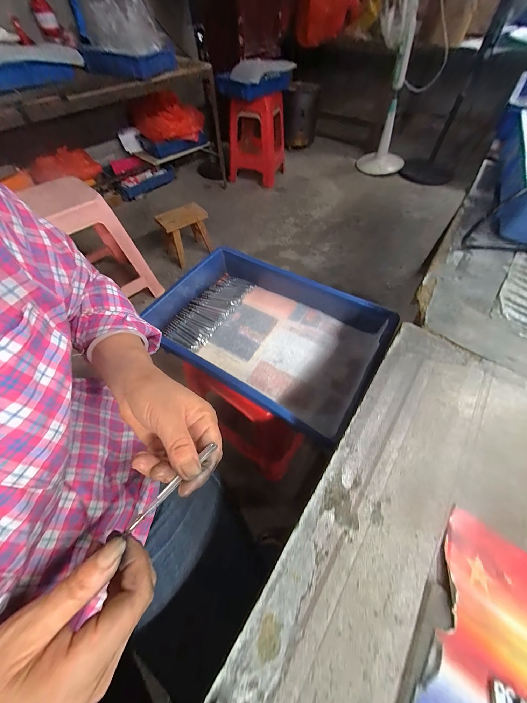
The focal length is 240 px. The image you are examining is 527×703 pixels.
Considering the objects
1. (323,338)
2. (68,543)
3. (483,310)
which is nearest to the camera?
(68,543)

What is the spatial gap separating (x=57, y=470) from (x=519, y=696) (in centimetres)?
35.8

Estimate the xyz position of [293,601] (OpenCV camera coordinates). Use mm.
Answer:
(23, 192, 186)

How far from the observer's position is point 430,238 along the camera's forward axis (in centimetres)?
119.7

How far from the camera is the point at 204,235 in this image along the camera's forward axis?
1.317m

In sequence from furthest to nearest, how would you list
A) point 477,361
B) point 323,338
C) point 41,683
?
1. point 323,338
2. point 477,361
3. point 41,683

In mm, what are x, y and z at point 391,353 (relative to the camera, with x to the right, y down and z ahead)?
(160, 2, 302)

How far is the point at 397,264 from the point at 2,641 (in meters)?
1.632

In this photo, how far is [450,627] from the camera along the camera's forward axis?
0.176 m

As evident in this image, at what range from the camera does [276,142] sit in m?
1.675

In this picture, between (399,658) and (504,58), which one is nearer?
(399,658)

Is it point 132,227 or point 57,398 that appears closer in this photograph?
point 57,398

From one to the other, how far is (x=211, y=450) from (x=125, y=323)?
18.4 cm

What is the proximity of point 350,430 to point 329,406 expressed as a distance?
0.182m

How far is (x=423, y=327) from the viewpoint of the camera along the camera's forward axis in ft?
1.067

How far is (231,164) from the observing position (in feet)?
5.565

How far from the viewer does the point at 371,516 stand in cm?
21.5

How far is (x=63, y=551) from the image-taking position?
22.6 cm

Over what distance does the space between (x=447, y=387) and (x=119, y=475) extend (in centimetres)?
39.6

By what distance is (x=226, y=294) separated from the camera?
1.847ft

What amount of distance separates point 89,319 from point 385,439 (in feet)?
1.170

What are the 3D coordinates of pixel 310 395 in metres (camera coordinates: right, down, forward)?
(0.087, 0.082, 0.452)
